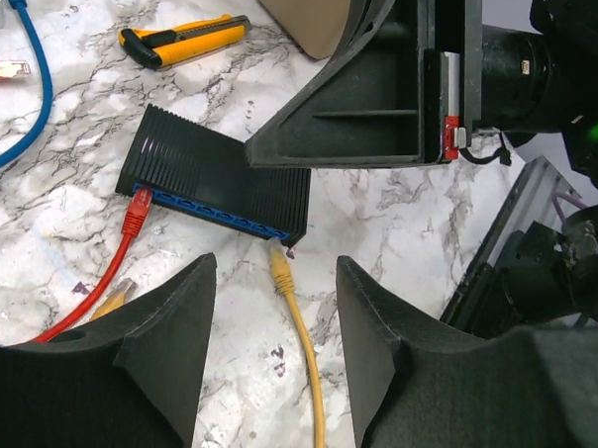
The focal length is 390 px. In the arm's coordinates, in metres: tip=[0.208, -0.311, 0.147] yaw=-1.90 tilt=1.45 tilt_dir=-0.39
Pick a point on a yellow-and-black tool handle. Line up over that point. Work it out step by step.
Yellow-and-black tool handle: at (156, 49)
Spot straight below the gripper: (188, 343)
Offset right in the picture ≈ -0.066 m
Offset up in the picture ≈ 0.230 m
Picture right, in the arm's axes = (cos(yaw), sin(yaw)) = (cos(-1.90), sin(-1.90)) = (-0.323, -0.946)
Picture up, in the arm's axes = (-sin(yaw), cos(yaw)) = (0.946, -0.323)
Move = offset right × picture right + offset up × picture up = -0.066 × (-0.323, -0.946) + 0.230 × (0.946, -0.323) = (0.239, -0.012) m
Target = tip + move = (0.208, -0.311) + (0.239, -0.012) = (0.447, -0.323) m
Distance to move = √(0.239² + (-0.012)²) = 0.239 m
Lined up before moving (within 0.02 m)? 0.239 ≥ 0.02, so no
